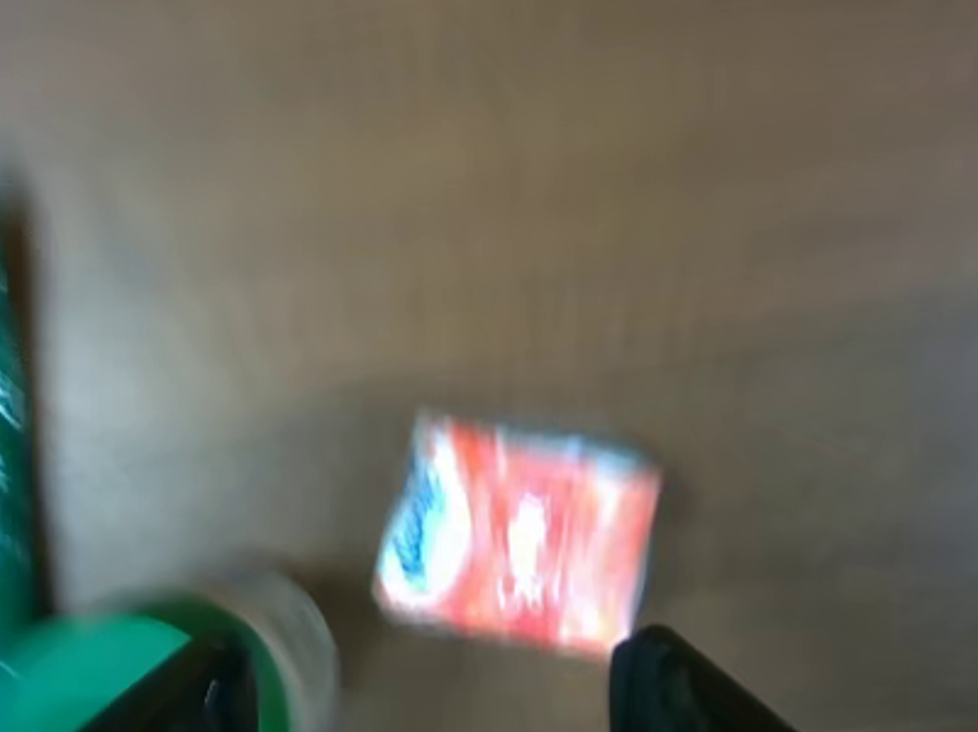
**Question:** distance left right from fingers to the red-and-white packet?
A) 0.9 inches to the right B) 0.9 inches to the left
**Answer:** A)

**Question:** How far ahead of your fingertips is the red-and-white packet, counting only the way the gripper faces?
A) 4.7 inches B) 3.0 inches
**Answer:** A)

